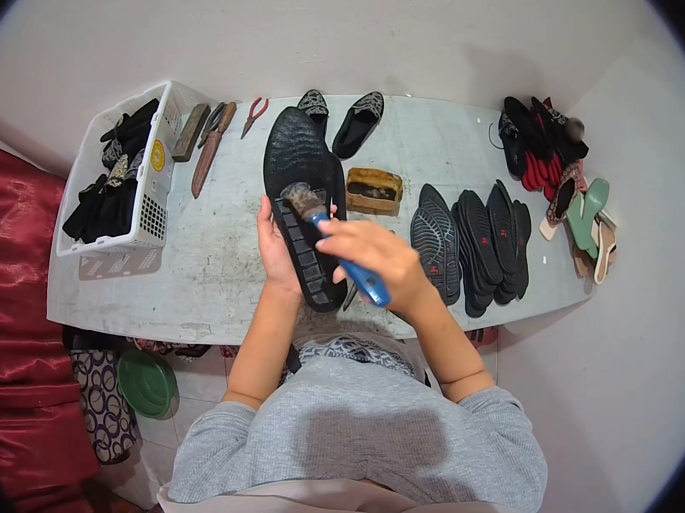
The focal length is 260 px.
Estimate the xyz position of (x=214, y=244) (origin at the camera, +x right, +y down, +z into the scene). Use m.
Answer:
(-0.298, -0.028, 0.562)

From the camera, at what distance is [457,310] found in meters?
0.562

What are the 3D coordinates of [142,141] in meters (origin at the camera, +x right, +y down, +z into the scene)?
(-0.544, -0.317, 0.515)

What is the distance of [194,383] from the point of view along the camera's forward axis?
1.133 meters

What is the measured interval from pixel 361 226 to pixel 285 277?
11.1cm

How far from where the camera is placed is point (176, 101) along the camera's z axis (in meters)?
0.575

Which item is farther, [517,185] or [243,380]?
[517,185]

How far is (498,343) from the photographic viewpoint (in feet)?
4.122

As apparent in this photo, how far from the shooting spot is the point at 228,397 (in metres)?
0.322

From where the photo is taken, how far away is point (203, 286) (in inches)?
21.21

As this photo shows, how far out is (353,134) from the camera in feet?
2.024

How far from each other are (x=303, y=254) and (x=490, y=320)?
0.504 meters

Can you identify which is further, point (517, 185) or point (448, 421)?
point (517, 185)

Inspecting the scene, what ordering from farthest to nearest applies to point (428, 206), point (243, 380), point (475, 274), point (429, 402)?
1. point (428, 206)
2. point (475, 274)
3. point (243, 380)
4. point (429, 402)

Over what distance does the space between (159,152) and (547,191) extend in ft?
3.628

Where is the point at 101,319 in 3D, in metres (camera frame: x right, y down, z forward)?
(-0.672, 0.179, 0.487)

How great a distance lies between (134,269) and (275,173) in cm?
54.9

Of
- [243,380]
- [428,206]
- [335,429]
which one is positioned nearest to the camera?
[335,429]

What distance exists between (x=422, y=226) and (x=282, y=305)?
0.395 metres

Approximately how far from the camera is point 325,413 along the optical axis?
22.0 centimetres

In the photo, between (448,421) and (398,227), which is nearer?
(448,421)

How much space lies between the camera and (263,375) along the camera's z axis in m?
0.316

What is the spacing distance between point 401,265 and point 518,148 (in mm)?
721
